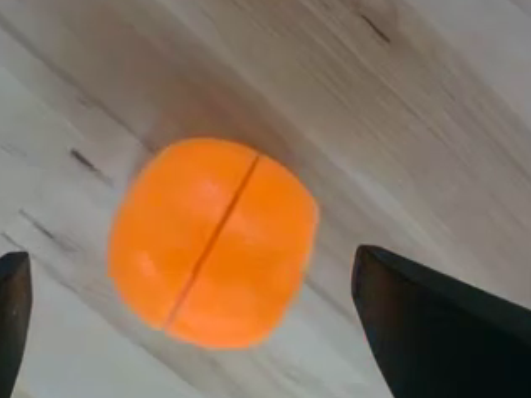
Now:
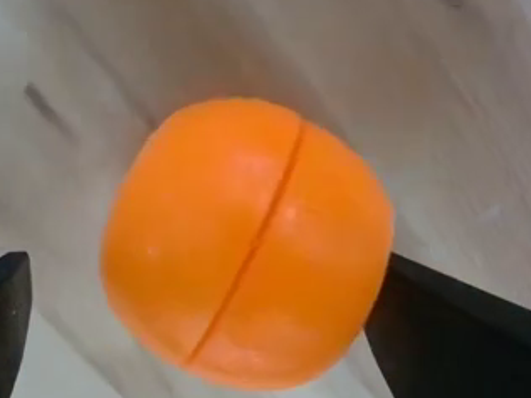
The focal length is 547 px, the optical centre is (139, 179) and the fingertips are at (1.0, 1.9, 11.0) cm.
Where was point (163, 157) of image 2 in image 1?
[147, 187]
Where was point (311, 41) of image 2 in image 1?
[277, 81]
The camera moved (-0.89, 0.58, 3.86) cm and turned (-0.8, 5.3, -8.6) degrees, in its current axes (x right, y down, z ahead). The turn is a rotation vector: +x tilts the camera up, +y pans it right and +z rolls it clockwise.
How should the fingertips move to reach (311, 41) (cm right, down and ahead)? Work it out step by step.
Same point in image 1: (277, 81)
Lens distortion: small
With the camera's turn undone = (277, 81) rotated by (0.8, -5.3, 8.6) degrees = (238, 93)
Shift in x = 238 - 311 = -73 px
Pixels from centre = 238 - 139 = 99 px
Depth = (focal length * move right - pixels from centre * move ahead) / shift = (547 * (-0.89) - 99 * 3.86) / (-73) = (-486.83 - 382.14) / (-73) = -868.97 / (-73) = 11.9 cm
Right of the camera = (x - centre x) * depth / focal length = (311 - 139) * 11.9 / 547 = 3.7 cm
Down from the camera = (y - centre y) * depth / focal length = (41 - 179) * 11.9 / 547 = -3.0 cm
From the fingertips = (right, down, depth) - fingertips = (3.7, -3.0, 11.9) - (1.0, 1.9, 11.0) = (2.7, -4.9, 0.9) cm
Would closing now pinch that exact spot? no
